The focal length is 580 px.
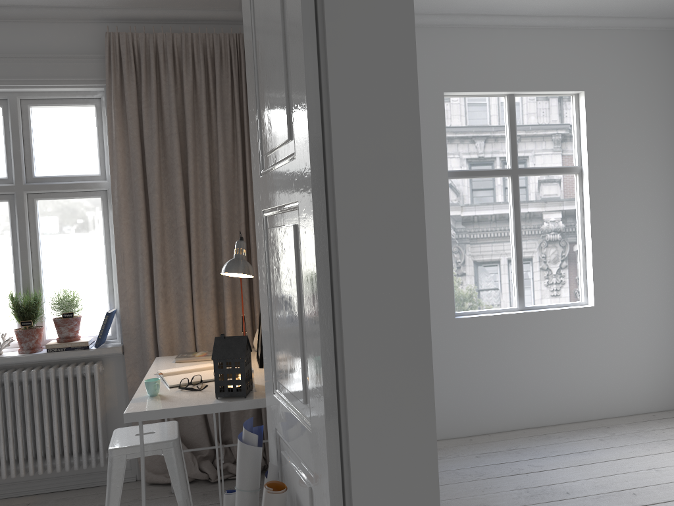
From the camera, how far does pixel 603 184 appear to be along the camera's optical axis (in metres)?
4.10

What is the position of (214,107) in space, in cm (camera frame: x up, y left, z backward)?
(86, 73, -350)

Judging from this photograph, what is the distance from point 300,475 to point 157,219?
2.10 metres

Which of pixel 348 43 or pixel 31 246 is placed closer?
pixel 348 43

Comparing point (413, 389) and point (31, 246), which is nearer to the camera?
point (413, 389)

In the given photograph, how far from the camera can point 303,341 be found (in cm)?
158

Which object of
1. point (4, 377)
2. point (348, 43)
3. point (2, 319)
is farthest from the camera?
point (2, 319)

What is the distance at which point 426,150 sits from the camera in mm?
3844

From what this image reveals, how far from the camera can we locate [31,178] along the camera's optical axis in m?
3.48

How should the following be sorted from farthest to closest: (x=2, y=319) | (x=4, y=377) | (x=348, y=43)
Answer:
(x=2, y=319) → (x=4, y=377) → (x=348, y=43)

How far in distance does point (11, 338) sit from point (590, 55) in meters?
4.16

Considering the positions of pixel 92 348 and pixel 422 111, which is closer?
pixel 92 348

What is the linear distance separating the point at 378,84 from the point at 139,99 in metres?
2.43

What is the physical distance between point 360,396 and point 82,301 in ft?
8.77

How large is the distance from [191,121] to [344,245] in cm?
233

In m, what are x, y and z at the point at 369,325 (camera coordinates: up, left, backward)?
(-0.18, -0.08, -1.43)

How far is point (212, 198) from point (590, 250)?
2.62 meters

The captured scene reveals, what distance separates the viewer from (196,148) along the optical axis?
11.4 feet

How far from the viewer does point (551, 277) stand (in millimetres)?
7679

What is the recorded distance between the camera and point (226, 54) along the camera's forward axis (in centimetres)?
351

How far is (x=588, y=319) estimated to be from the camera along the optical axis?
4.09 meters

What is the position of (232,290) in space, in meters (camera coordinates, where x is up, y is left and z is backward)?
(-0.23, 0.62, -3.45)

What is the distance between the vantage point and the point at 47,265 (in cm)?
352
